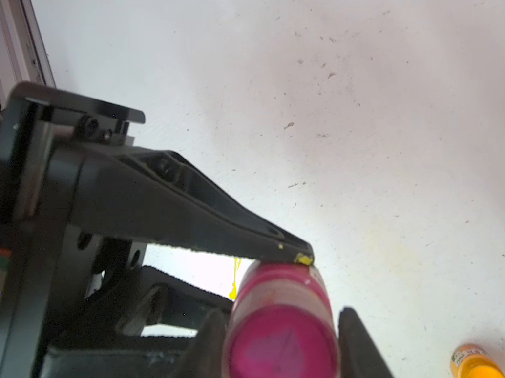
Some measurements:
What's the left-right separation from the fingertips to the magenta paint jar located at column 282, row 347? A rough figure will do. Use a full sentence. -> The side-to-side move that centers the gripper on the magenta paint jar located at column 282, row 347 is 1 mm left.
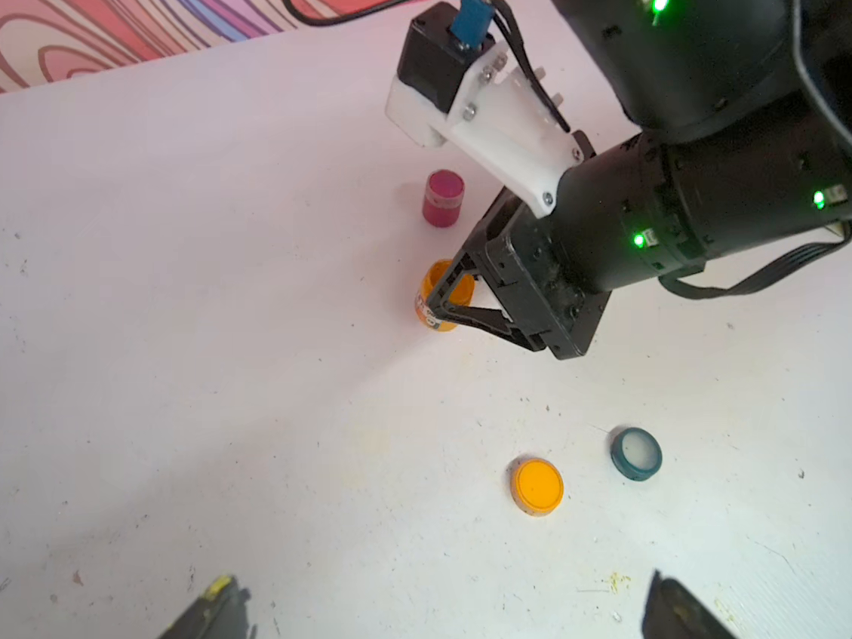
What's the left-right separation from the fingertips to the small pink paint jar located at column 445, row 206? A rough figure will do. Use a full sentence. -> The side-to-side move that centers the gripper on the small pink paint jar located at column 445, row 206 is 5 mm right.
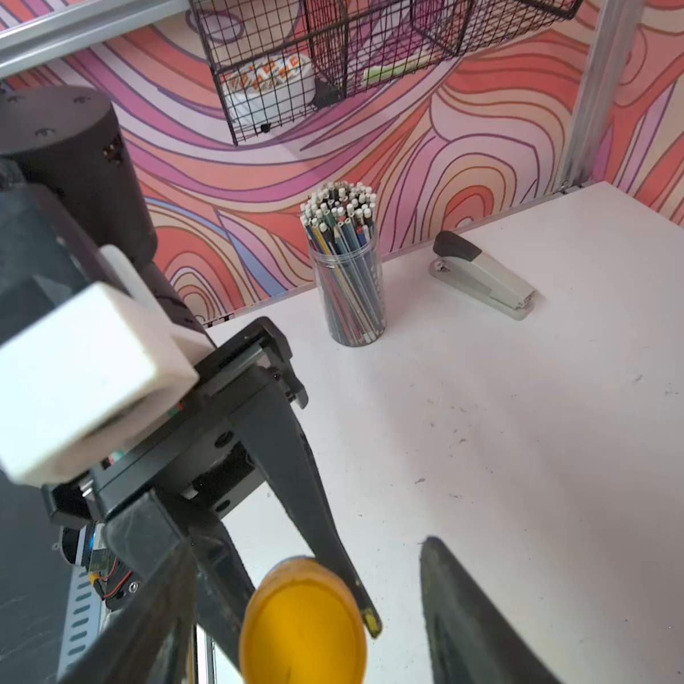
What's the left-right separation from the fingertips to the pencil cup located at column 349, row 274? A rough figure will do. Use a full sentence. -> The side-to-side move that centers the gripper on the pencil cup located at column 349, row 274 is 42 mm right.
